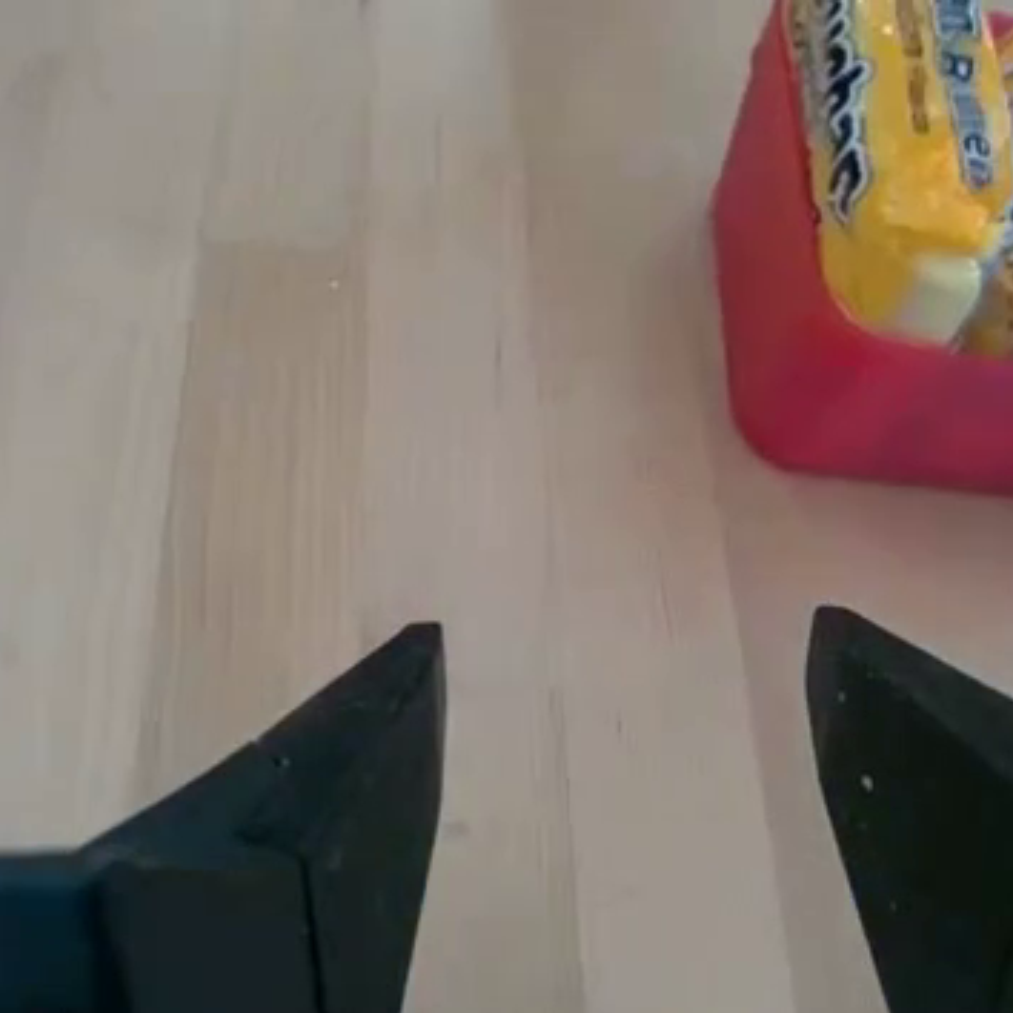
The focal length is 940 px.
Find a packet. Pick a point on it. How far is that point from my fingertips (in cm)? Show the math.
Where the fingertips would meet: pixel (609, 676), depth ≈ 10.9 cm
Packet: pixel (897, 61), depth ≈ 17.9 cm
Ahead = object depth - fingertip depth = 17.9 - 10.9 = 7.0 cm
Right of the fingertips ≈ 6.3 cm
Down from the fingertips ≈ -10.7 cm
Distance = √(ahead² + right² + down²) = √(7.0² + 6.3² + (-10.7)²) = 14.3 cm
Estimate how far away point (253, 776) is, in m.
0.069
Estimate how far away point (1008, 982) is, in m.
0.069
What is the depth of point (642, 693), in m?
0.216
